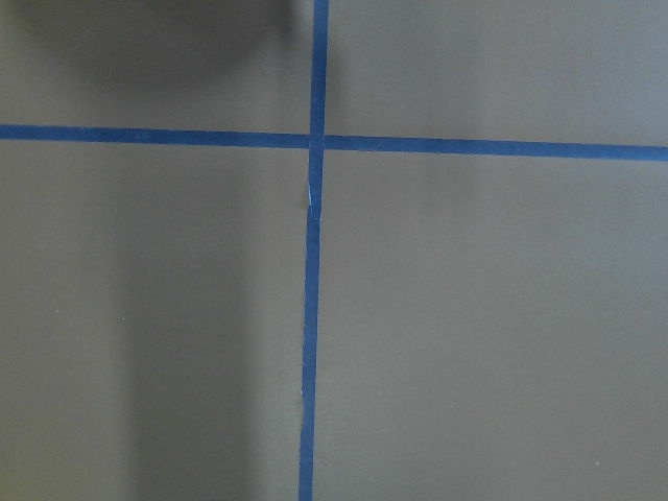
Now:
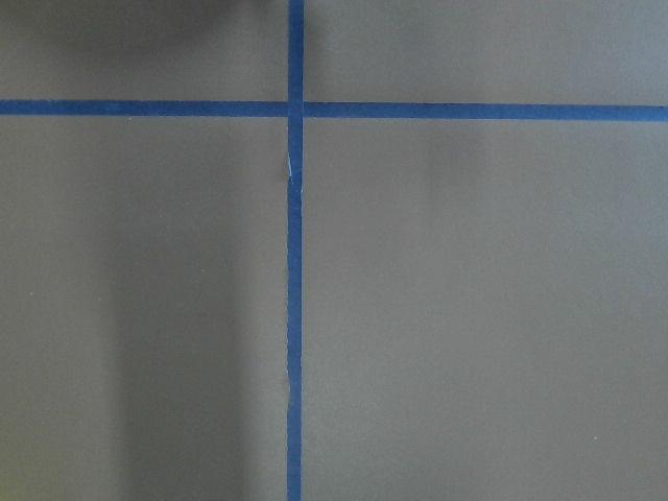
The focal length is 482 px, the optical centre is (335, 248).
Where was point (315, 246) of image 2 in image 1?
[332, 272]
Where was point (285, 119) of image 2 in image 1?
[306, 151]
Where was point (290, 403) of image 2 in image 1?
[304, 423]
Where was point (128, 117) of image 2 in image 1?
[157, 145]
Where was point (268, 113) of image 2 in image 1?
[291, 145]
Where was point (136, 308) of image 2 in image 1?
[158, 328]
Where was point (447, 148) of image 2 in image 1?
[459, 182]
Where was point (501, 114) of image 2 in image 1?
[511, 151]
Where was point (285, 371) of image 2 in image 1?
[299, 391]
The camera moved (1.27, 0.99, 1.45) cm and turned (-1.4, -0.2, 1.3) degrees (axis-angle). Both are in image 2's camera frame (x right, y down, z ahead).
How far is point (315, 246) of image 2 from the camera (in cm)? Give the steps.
In image 1: (332, 272)
Lens distortion: small
Corrected for the turn = (332, 272) rotated by (1.4, 0.2, -1.3) degrees = (334, 260)
Shift in x = 334 - 315 = 19 px
Pixels from centre = 334 - 335 = -1 px
Depth = (focal length * move right - pixels from centre * move ahead) / shift = (482 * 1.27 - (-1) * 1.45) / 19 = (612.14 - (-1.45)) / 19 = 613.59 / 19 = 32.3 cm
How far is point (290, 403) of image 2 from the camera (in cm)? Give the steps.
In image 1: (304, 423)
Lens distortion: small
Corrected for the turn = (304, 423) rotated by (1.4, 0.2, -1.3) degrees = (310, 410)
Shift in x = 310 - 290 = 20 px
Pixels from centre = 310 - 335 = -25 px
Depth = (focal length * move right - pixels from centre * move ahead) / shift = (482 * 1.27 - (-25) * 1.45) / 20 = (612.14 - (-36.25)) / 20 = 648.39 / 20 = 32.4 cm
